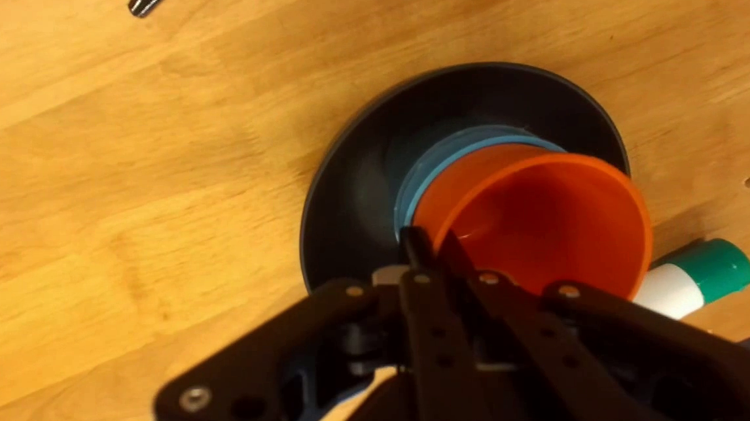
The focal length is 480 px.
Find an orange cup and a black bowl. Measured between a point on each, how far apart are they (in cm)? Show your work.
Orange cup: at (540, 208), depth ~ 21.7 cm
Black bowl: at (508, 94), depth ~ 23.3 cm
Difference in the image plane ~ 5.6 cm
Depth difference = 23.3 - 21.7 = 1.6 cm
Straight-line distance = sqrt(difference in the image plane**2 + depth difference**2) = sqrt(5.6**2 + 1.6**2) = 5.8 cm
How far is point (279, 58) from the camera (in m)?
0.254
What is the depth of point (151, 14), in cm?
23.6
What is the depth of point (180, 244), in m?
0.289
